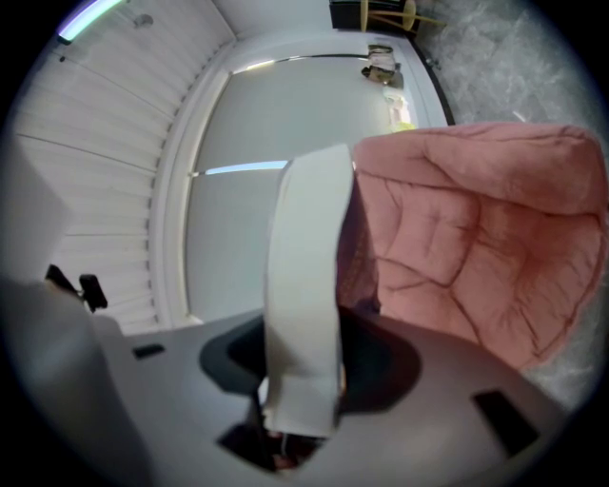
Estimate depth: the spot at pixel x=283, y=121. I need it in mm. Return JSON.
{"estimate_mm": 1054}

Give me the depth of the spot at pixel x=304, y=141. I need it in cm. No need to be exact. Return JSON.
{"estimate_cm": 102}

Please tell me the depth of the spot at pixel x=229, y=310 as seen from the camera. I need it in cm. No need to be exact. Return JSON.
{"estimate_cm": 124}

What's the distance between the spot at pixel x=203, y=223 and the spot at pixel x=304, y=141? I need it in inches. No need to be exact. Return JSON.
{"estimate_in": 48}

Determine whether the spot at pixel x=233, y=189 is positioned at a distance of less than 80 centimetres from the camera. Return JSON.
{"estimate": false}

